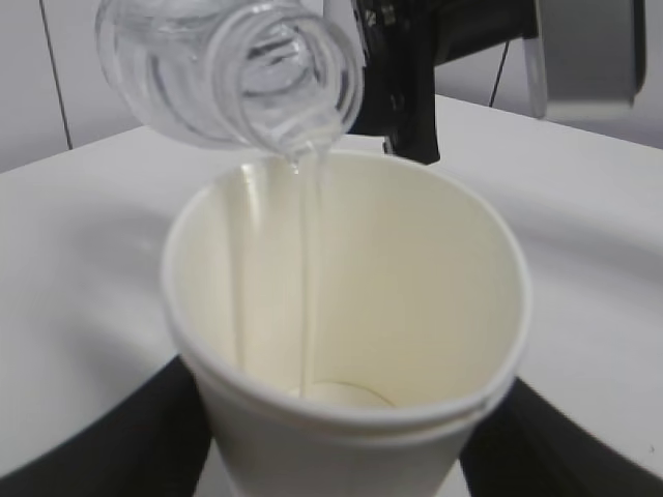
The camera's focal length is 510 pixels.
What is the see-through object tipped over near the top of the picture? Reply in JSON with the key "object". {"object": "clear bottle or jar"}
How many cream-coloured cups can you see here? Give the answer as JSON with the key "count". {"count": 1}
is the camera less than 30 cm away from pixel (359, 299)
(Y/N) Y
Depth estimate for the cup at (413, 300), please. (in centimetres) Leave out the unit. 13.4
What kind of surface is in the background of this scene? A plain white tabletop
